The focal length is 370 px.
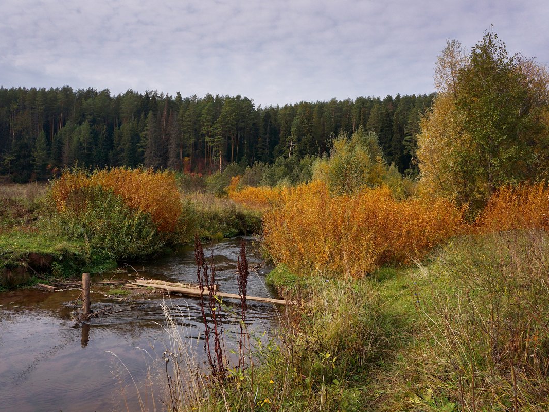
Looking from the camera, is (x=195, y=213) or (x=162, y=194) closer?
(x=162, y=194)

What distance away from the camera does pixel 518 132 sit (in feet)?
43.0

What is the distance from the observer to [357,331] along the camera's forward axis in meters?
4.70

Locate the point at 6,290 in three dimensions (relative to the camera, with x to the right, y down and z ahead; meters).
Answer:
(-6.44, 2.02, 8.96)

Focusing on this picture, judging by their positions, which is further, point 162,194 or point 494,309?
point 162,194

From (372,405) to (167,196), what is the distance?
1332 cm

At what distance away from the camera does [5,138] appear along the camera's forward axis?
61003mm

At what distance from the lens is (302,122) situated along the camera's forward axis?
61.9 meters

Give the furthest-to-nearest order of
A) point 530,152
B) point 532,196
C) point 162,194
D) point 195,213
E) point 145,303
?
point 195,213
point 162,194
point 530,152
point 532,196
point 145,303

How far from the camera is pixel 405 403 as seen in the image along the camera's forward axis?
3308 mm

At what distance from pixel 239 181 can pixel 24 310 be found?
112ft

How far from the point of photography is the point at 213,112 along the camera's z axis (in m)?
65.2

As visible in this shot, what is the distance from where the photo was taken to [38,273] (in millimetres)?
9846

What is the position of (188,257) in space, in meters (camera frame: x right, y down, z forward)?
(-3.39, 2.01, 14.52)

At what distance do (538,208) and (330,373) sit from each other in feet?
29.7

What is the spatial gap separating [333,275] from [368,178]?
1584 centimetres

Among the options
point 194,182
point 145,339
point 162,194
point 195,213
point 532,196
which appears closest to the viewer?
point 145,339

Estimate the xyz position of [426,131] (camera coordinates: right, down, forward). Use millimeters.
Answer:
(6725, -3317, 16181)

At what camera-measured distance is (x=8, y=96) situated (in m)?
70.1

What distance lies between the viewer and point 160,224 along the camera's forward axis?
1509 centimetres

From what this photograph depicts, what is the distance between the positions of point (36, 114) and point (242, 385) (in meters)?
79.7

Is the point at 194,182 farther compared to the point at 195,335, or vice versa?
the point at 194,182

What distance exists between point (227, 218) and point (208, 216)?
1.56 metres
